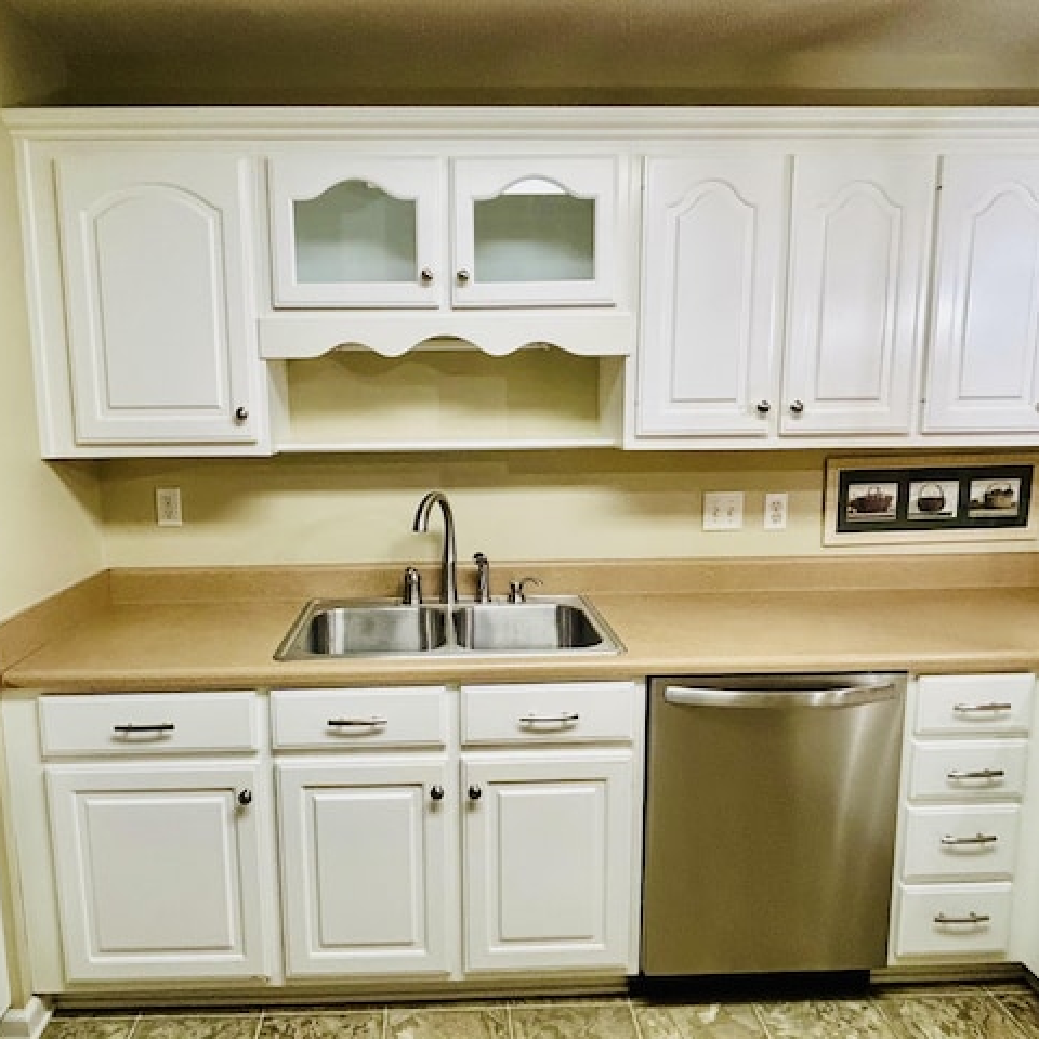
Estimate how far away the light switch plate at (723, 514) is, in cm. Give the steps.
Edges: (702, 510), (743, 510)
Physical size ≈ 12.3 cm
Size in the image = 743 − 702 = 41 px
Focal length ≈ 770 px
Depth = focal length × physical size ÷ size in the image = 770 × 12.3 ÷ 41 = 231.0 cm
